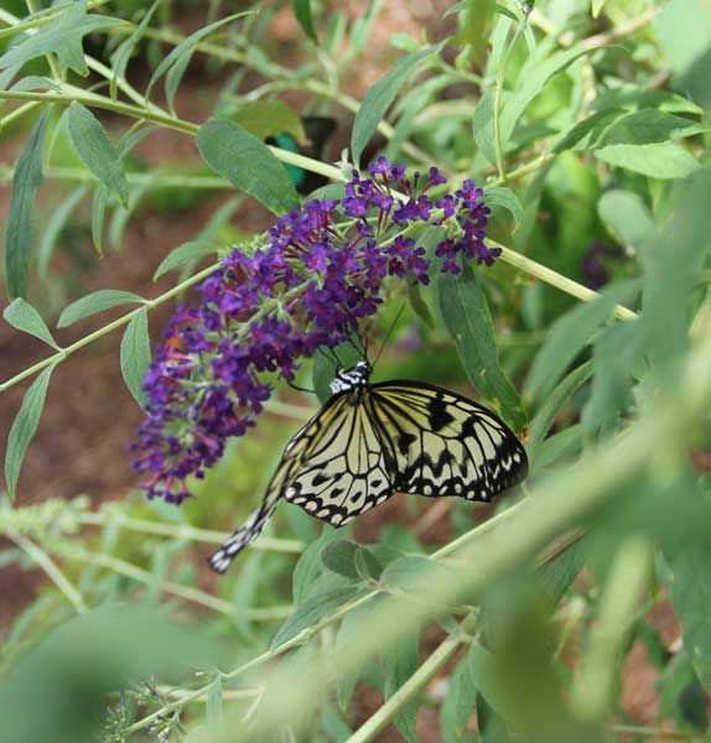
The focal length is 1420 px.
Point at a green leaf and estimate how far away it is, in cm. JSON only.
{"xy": [478, 342], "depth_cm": 45.9}
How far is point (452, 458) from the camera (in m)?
0.51
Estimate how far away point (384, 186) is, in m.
0.45
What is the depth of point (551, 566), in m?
0.45
